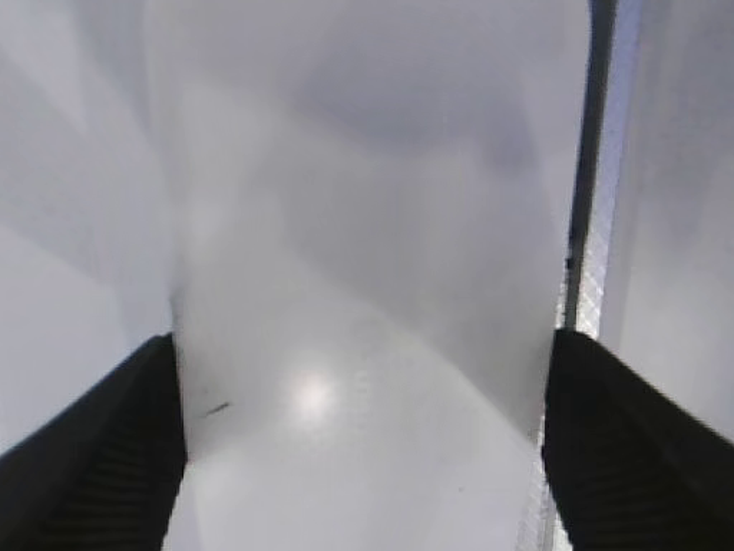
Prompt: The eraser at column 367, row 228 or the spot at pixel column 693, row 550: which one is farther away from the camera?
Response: The eraser at column 367, row 228

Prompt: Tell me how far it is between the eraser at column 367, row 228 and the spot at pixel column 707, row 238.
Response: 9.1 centimeters

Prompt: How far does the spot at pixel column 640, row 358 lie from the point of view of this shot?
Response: 16.9 centimeters

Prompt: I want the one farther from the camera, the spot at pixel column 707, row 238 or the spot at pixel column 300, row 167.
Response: The spot at pixel column 707, row 238

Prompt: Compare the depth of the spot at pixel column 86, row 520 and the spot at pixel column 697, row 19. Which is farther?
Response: The spot at pixel column 697, row 19

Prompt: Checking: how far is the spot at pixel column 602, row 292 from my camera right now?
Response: 15.9 centimeters

